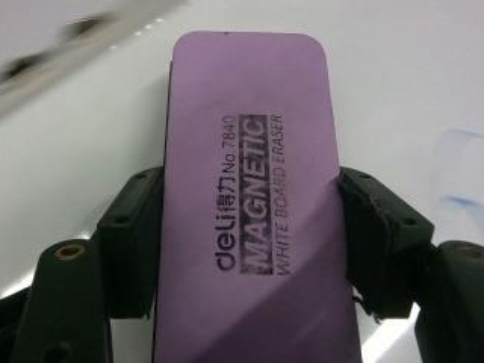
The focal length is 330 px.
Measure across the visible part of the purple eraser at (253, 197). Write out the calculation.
Actual size ≈ 4.5 cm
Edges: (165, 197), (339, 197)
Apparent size = 339 − 165 = 174 px
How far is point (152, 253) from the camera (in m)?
0.076
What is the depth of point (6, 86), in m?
0.137
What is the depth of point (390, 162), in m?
0.127
